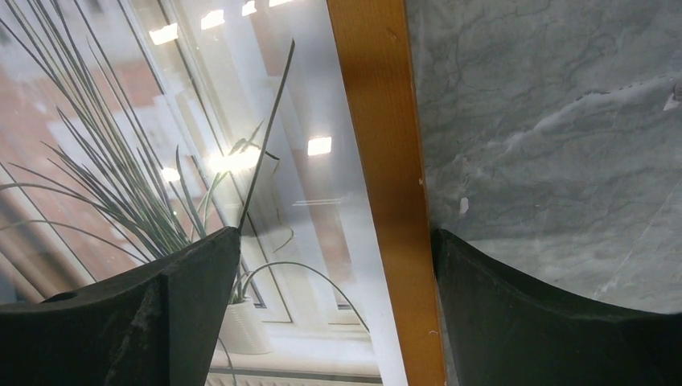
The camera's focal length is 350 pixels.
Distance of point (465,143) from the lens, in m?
I'd estimate 0.127 m.
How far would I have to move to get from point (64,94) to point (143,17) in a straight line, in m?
It's about 0.053 m.
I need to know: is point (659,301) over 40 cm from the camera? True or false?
False
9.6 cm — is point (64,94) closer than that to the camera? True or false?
False
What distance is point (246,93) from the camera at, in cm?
Estimated at 12.6 cm.
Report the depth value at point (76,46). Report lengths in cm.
Looks like 12.6 cm.
